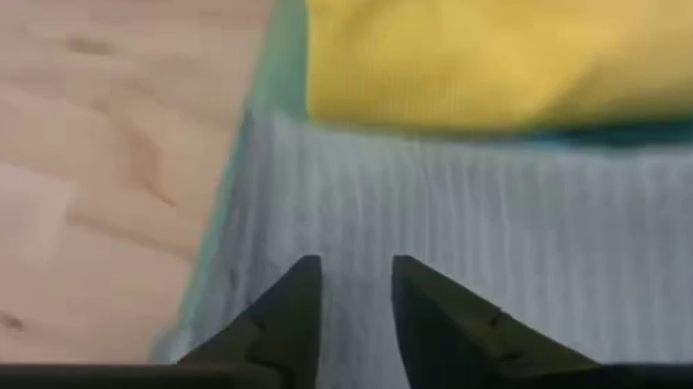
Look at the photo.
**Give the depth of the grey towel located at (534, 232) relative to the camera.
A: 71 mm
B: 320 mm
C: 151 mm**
C: 151 mm

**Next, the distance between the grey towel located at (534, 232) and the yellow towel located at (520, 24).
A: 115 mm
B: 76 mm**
B: 76 mm

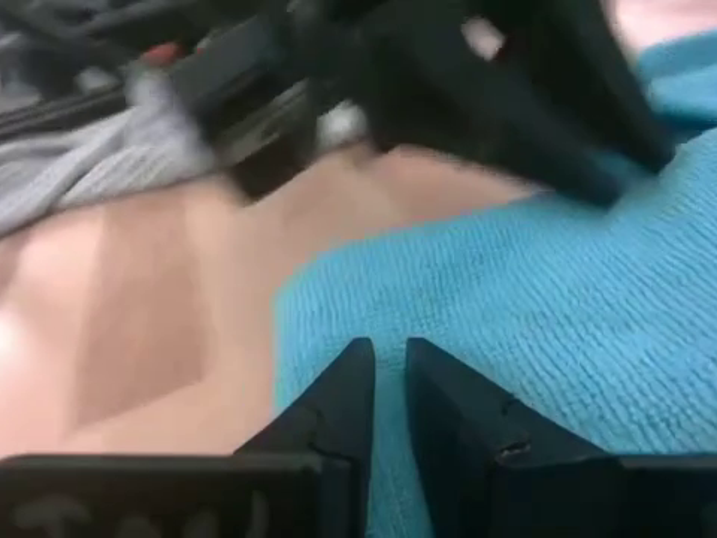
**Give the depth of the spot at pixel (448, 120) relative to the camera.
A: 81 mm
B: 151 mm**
B: 151 mm

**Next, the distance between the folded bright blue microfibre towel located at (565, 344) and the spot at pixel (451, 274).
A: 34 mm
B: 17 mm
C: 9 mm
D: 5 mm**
A: 34 mm

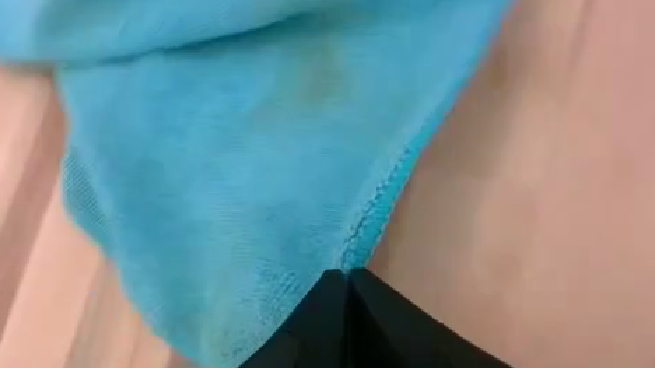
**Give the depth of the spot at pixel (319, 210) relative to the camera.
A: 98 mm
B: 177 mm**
B: 177 mm

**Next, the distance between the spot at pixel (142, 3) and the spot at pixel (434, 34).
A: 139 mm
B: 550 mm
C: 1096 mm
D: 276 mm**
A: 139 mm

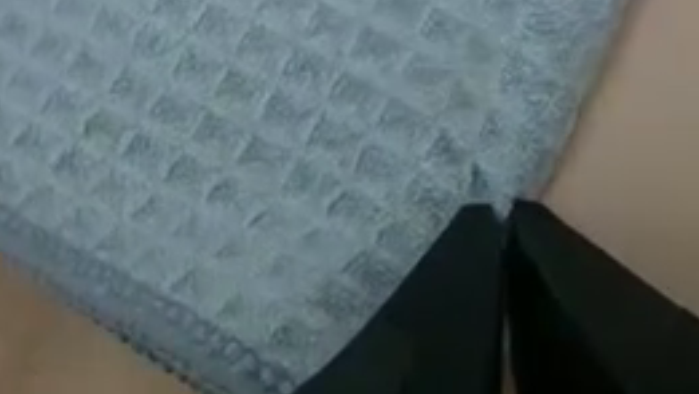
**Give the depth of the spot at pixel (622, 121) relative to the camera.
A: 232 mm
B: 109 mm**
B: 109 mm

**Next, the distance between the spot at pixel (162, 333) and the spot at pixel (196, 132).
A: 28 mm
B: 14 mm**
A: 28 mm

